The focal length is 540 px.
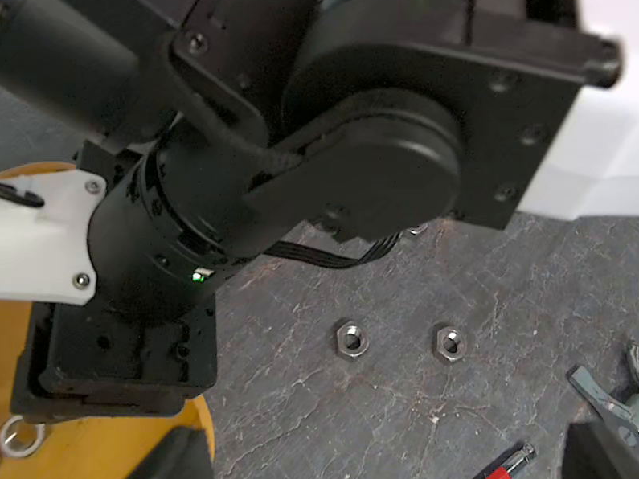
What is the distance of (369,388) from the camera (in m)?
0.41

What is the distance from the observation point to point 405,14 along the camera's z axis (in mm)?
113

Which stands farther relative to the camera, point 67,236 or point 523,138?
point 67,236

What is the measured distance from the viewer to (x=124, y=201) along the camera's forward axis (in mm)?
205

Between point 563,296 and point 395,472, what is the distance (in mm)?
199

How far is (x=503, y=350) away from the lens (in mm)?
432

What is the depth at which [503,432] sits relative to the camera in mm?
406

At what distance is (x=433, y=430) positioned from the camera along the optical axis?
0.40 meters

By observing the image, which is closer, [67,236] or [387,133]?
[387,133]

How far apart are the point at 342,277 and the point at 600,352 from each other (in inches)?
8.63

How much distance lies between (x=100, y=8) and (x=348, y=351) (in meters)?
0.32

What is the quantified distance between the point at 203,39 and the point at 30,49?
42 mm

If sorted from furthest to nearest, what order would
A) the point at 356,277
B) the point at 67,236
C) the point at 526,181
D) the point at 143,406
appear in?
the point at 356,277
the point at 143,406
the point at 67,236
the point at 526,181

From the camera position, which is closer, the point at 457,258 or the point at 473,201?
the point at 473,201

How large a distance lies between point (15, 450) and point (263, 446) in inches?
5.91

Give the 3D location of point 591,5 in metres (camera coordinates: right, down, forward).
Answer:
(0.064, -0.051, 0.114)

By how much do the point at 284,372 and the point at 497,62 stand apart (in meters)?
0.33

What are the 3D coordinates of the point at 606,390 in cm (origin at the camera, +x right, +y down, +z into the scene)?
(22.9, 11.0, 42.4)

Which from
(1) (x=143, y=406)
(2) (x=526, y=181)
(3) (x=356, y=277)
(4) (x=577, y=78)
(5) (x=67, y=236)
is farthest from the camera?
(3) (x=356, y=277)

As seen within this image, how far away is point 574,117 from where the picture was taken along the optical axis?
0.11 meters

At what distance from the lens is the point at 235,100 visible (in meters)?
0.14

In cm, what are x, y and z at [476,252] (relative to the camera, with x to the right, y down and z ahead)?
(13.9, 0.9, 46.7)

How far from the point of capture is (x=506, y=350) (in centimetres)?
43.2
